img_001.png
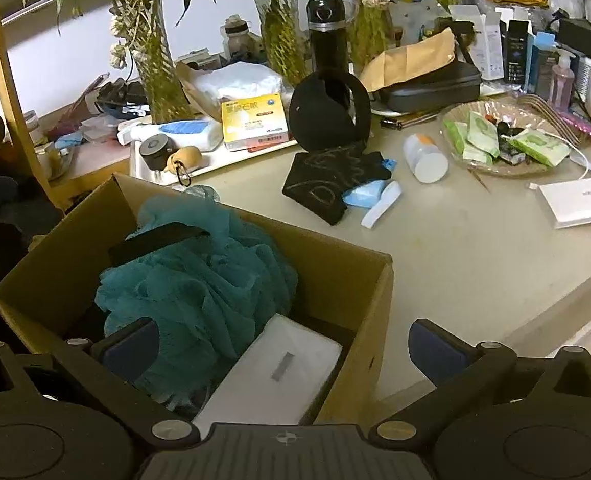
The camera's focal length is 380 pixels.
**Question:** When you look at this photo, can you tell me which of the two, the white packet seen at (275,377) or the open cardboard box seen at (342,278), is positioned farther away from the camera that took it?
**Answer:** the open cardboard box

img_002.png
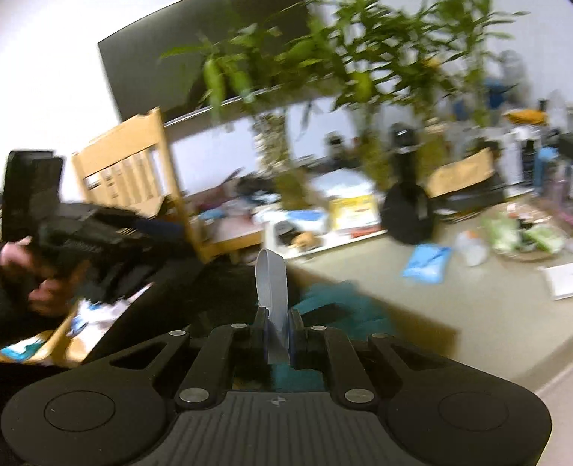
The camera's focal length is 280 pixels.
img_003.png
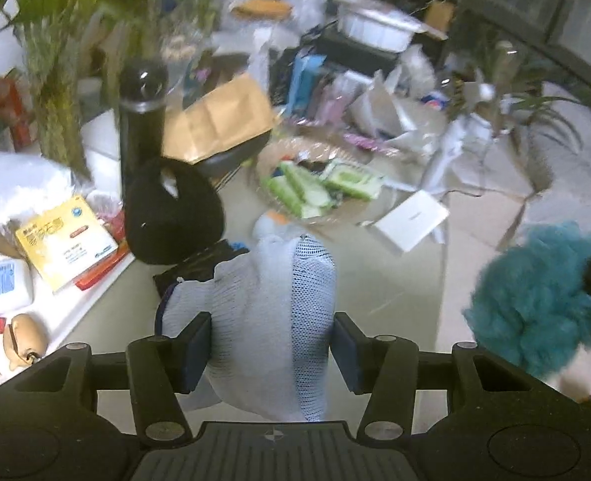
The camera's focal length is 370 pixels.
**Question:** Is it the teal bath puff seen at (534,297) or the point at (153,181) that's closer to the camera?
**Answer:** the teal bath puff seen at (534,297)

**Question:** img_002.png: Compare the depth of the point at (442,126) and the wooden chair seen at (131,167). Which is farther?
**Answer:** the wooden chair seen at (131,167)

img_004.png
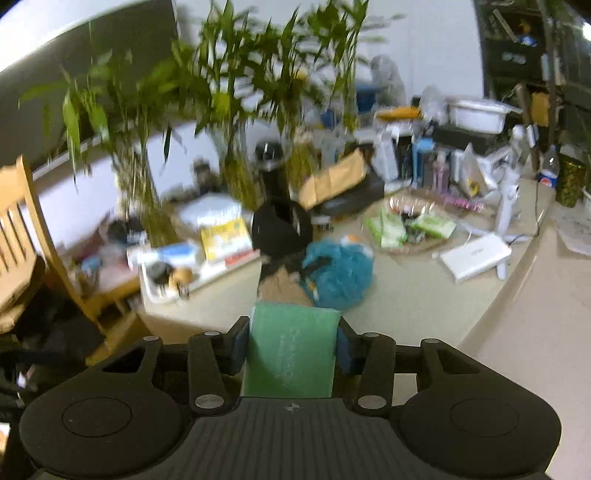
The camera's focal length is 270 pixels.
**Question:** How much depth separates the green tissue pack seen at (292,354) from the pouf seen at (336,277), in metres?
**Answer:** around 0.31 metres

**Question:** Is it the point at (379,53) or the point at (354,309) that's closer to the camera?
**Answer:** the point at (354,309)

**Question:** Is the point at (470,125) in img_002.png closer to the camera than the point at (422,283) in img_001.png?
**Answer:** no

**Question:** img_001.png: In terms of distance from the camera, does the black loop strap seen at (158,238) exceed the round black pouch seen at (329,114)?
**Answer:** no

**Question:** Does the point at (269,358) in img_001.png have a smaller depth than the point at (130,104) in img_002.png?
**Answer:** yes

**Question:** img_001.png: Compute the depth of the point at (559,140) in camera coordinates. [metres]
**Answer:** around 0.53 metres

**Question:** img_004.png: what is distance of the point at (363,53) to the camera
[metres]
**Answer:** around 1.31 metres

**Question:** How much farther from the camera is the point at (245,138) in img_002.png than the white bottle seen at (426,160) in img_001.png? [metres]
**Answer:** 0.72 metres

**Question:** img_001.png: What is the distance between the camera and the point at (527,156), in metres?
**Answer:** around 0.55 metres

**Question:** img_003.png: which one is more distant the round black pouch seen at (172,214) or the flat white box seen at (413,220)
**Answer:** the flat white box

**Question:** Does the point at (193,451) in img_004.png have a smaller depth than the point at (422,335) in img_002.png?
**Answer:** yes

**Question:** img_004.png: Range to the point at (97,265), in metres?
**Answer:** around 0.89 metres

